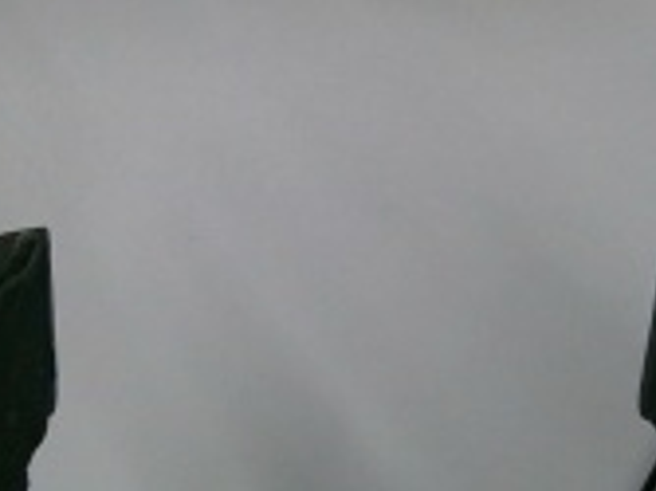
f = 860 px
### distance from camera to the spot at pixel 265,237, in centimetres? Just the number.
21.3

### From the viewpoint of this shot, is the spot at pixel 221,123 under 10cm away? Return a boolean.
false

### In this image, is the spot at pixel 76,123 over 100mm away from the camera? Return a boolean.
true

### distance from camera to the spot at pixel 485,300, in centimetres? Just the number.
19.9

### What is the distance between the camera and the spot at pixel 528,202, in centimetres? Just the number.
21.4

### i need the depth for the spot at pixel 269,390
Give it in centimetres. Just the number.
19.0

